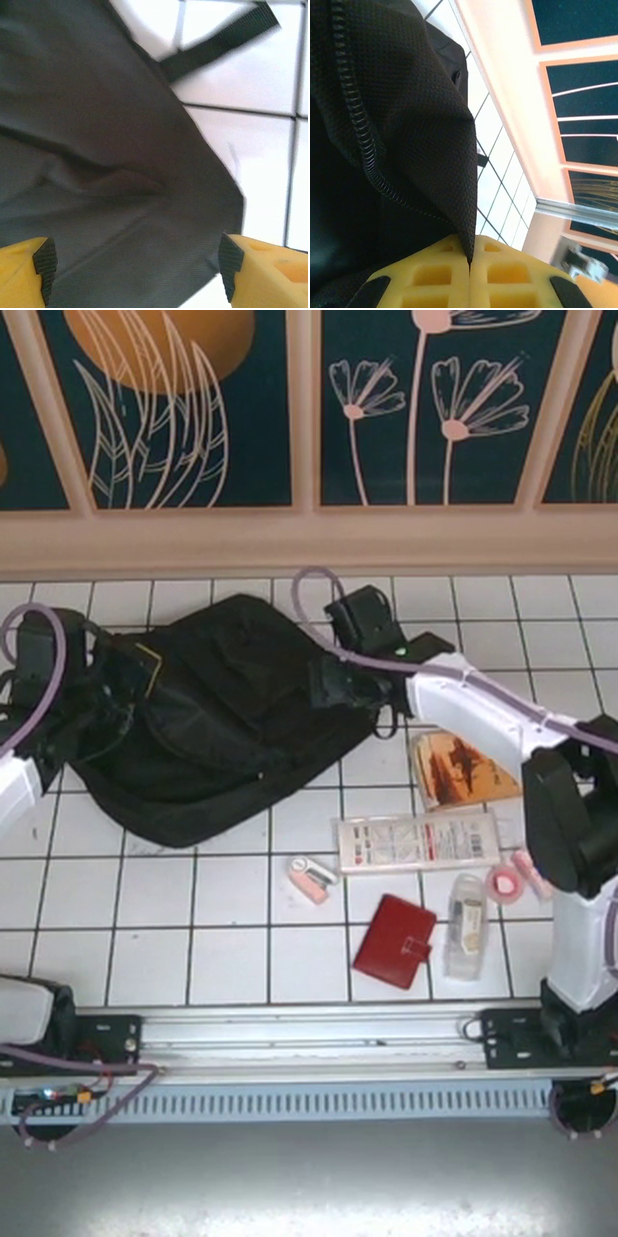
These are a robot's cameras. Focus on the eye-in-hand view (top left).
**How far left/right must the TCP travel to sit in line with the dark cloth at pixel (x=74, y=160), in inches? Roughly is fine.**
2 in left, approximately.

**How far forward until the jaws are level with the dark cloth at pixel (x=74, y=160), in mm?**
The dark cloth at pixel (x=74, y=160): 98 mm.

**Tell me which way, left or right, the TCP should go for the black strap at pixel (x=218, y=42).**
right

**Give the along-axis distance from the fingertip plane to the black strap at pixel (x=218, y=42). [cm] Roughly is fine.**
16 cm or so.

